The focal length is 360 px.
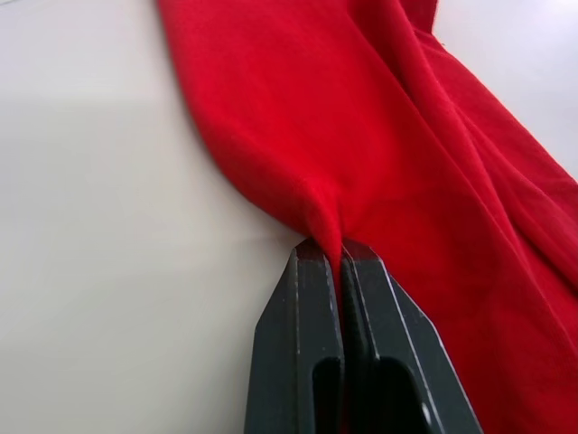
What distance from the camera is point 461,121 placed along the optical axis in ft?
0.423

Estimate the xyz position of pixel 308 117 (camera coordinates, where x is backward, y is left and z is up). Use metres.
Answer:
(-0.119, -0.006, 0.033)

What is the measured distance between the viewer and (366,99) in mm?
132

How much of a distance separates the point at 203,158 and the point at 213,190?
0.011m

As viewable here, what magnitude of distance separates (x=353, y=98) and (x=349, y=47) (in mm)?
28

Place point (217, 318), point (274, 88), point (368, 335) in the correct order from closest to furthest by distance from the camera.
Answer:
point (368, 335) < point (217, 318) < point (274, 88)

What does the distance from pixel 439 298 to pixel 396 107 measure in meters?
0.072

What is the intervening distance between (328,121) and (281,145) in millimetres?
26

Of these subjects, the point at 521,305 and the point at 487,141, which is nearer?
the point at 521,305

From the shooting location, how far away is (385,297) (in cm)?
6.6

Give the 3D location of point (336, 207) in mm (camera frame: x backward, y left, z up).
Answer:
(-94, -12, 2)

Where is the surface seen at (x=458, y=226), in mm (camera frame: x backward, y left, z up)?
(-104, -50, -3)

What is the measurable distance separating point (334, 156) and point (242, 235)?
38 mm

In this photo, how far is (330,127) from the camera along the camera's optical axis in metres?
0.119

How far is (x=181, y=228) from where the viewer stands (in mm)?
95

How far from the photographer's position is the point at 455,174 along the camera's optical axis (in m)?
0.112

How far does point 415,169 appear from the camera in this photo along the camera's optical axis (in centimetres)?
11.6

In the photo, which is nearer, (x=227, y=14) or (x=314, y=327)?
(x=314, y=327)

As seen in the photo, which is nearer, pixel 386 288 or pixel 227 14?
pixel 386 288

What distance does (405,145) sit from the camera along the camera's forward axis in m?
0.121

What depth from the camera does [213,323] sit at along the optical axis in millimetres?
85

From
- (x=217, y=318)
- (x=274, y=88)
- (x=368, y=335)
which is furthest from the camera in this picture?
(x=274, y=88)

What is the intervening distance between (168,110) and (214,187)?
0.108 feet
